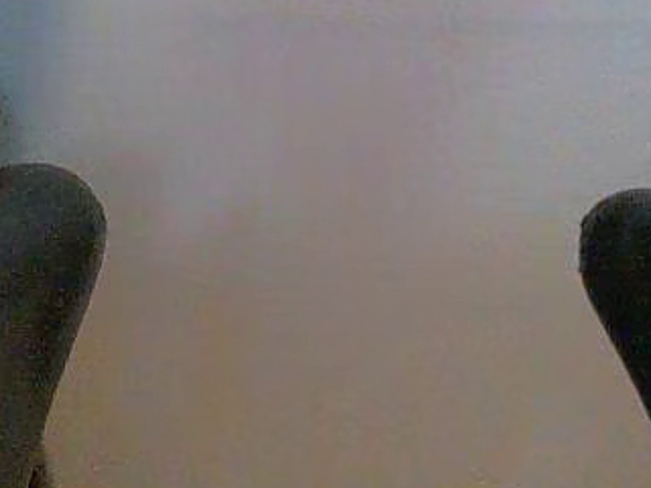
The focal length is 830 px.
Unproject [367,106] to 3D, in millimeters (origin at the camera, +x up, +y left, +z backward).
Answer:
(70, -21, -421)

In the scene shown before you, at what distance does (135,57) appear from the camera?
0.40 m

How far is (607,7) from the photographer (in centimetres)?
38.8

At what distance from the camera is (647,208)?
94 millimetres

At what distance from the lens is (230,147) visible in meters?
0.44

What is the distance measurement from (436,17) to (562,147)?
10.4 centimetres

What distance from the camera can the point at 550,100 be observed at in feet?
1.38

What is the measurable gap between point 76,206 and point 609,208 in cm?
6.2

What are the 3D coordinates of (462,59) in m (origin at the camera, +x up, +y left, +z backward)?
(0.090, -0.067, -0.404)

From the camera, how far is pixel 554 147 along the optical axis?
17.31 inches

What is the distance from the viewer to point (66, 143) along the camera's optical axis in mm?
431

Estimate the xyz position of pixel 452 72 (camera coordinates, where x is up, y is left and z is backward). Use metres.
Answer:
(0.085, -0.063, -0.409)

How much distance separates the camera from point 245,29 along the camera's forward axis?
39.0cm

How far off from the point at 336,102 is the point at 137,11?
0.357 ft

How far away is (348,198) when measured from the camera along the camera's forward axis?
460mm

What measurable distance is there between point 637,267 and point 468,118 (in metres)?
0.34
